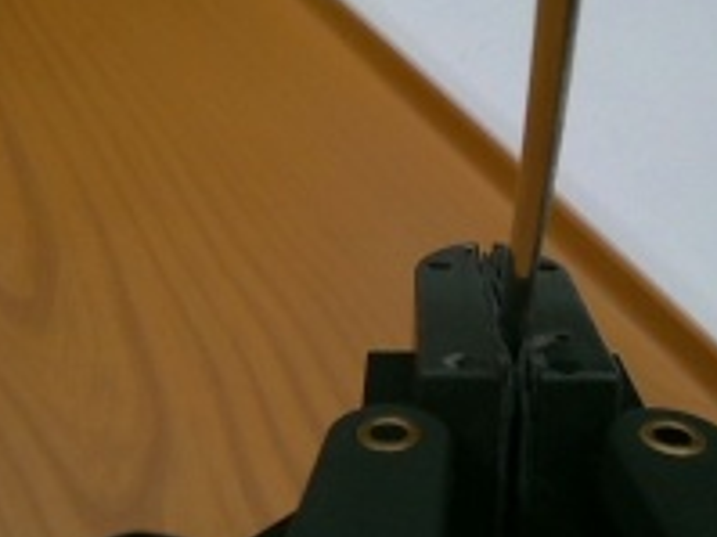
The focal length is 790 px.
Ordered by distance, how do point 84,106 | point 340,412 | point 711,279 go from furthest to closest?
1. point 84,106
2. point 711,279
3. point 340,412

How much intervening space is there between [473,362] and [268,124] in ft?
0.67

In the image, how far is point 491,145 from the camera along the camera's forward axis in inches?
9.81

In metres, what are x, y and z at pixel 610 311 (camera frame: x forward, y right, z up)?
(0.222, 0.073, -0.012)

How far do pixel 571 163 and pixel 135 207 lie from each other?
0.470 ft

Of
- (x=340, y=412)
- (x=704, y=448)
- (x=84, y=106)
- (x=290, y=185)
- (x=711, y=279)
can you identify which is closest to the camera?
(x=704, y=448)

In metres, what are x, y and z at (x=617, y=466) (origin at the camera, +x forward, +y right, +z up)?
(0.067, 0.023, -0.017)

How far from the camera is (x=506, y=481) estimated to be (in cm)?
7.9

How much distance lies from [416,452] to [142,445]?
155mm

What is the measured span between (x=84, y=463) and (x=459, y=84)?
0.577 feet

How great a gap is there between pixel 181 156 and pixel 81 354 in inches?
2.97

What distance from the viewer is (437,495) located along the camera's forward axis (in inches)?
2.50

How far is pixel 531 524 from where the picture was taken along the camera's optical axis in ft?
0.26

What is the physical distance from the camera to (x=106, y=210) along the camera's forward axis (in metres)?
0.25

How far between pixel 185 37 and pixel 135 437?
0.16m

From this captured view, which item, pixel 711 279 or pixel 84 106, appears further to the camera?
pixel 84 106

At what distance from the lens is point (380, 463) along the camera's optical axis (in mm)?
68

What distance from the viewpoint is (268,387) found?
0.706 ft

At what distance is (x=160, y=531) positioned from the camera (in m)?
0.20

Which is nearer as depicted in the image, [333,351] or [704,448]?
[704,448]

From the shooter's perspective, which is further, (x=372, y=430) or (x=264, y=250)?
(x=264, y=250)

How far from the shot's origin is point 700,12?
0.30 meters

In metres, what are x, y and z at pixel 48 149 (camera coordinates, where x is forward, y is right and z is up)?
(0.268, -0.103, 0.040)
